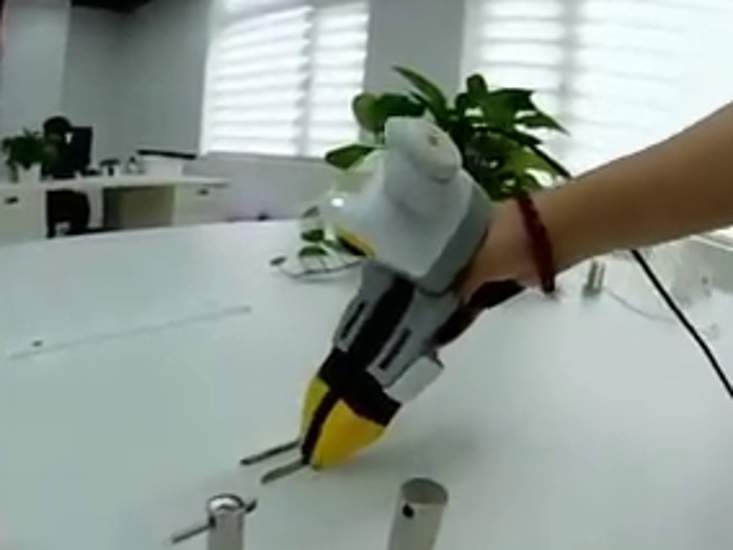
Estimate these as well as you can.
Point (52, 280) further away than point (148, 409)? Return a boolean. True
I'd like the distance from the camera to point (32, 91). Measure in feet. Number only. 14.7
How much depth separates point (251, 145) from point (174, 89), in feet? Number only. 2.2
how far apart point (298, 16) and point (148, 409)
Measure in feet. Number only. 12.5
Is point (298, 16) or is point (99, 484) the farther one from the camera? point (298, 16)
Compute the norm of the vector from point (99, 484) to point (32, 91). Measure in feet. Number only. 18.3
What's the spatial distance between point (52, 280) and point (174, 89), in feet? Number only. 14.9
